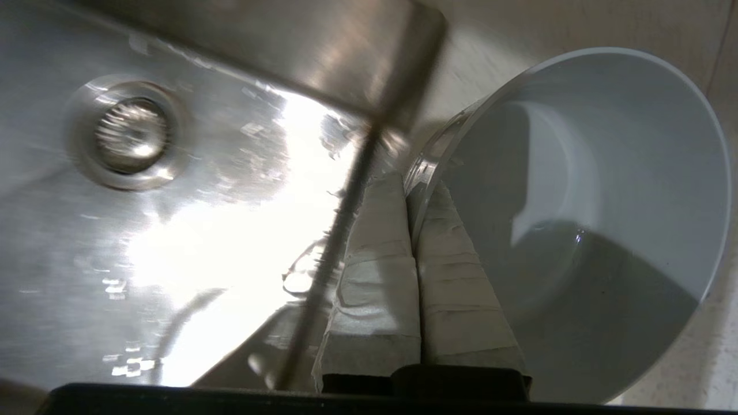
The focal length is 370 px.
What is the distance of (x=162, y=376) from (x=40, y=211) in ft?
0.709

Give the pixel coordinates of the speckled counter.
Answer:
(712, 352)

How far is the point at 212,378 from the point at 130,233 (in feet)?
0.590

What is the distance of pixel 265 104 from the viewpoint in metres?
0.420

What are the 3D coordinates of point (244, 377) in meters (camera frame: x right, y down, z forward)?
(-0.137, 0.182, 0.400)

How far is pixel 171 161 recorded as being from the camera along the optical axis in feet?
1.329

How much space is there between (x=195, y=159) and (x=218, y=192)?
0.144 feet

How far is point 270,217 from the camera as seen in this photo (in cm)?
41.6

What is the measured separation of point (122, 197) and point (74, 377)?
19.0 centimetres

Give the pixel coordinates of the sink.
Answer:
(201, 242)

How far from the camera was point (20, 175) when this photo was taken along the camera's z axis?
383mm

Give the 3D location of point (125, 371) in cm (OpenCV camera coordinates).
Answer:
(-25.9, 17.1, 38.6)

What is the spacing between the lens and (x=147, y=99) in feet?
1.322

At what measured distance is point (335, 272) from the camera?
0.423m

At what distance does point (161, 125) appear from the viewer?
405 millimetres

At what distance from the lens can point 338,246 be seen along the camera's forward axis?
1.381 feet

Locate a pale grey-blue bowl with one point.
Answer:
[606, 173]
